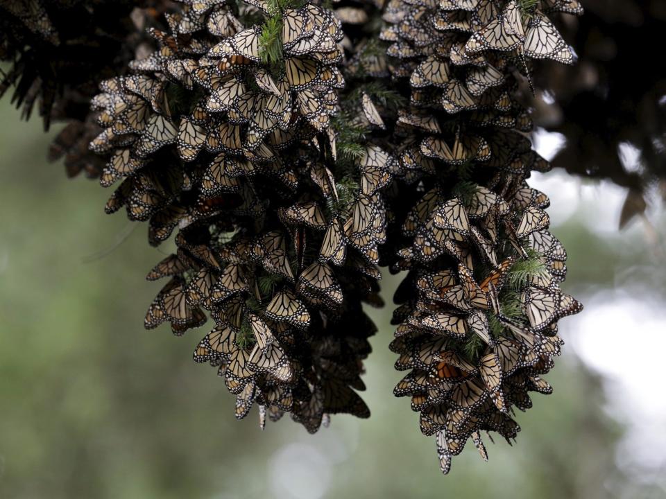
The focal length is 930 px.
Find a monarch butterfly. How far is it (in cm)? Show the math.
Position in the image: (547, 306)
Opposite edges: (523, 306), (582, 305)
Span in pixels = √((582 - 523)² + (306 - 305)²) = 59 px
Physical span ≈ 5.0 cm
Distance from the camera = focal length · physical span / span in pixels = 930 · 5.0 / 59 = 78.8 cm
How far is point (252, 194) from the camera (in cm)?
85.3
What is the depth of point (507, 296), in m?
0.813
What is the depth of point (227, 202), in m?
0.853
